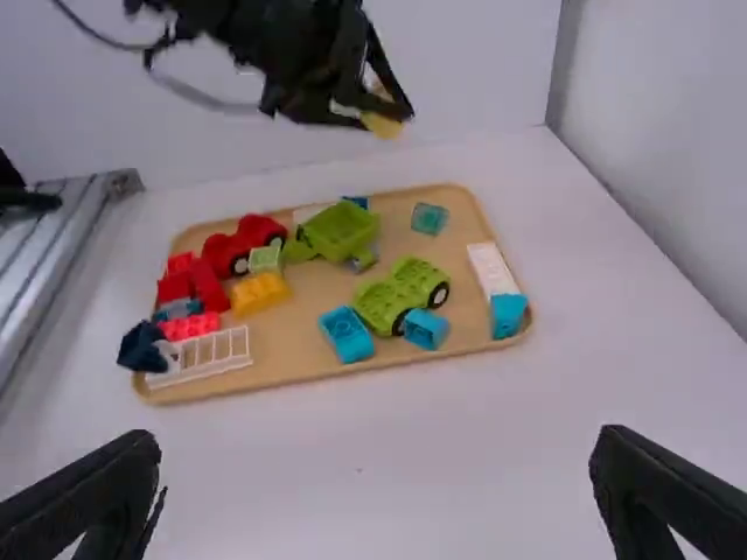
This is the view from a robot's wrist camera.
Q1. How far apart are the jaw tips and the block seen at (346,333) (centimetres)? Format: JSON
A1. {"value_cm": 32.4}

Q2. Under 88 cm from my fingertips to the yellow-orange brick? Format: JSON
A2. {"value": true}

